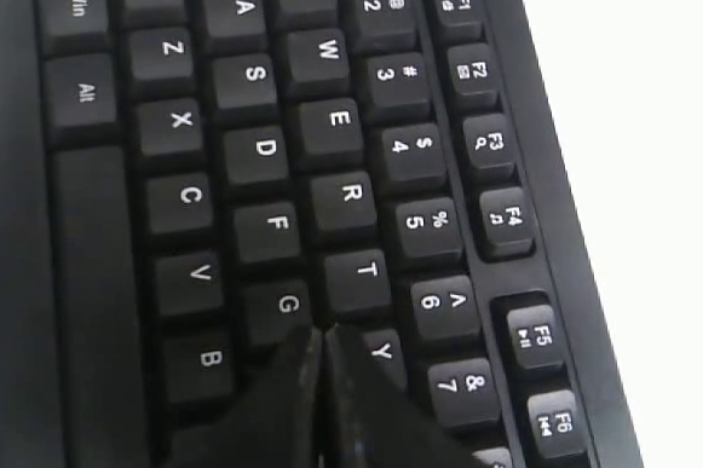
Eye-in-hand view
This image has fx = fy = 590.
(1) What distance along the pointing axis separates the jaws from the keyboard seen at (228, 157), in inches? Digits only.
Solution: 1.5
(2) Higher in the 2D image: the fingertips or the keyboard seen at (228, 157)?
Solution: the keyboard seen at (228, 157)
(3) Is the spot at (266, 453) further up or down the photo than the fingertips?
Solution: down
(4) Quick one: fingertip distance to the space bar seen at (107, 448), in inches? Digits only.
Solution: 1.9
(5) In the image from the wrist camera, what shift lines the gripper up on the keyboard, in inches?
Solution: left 0.9, up 1.6
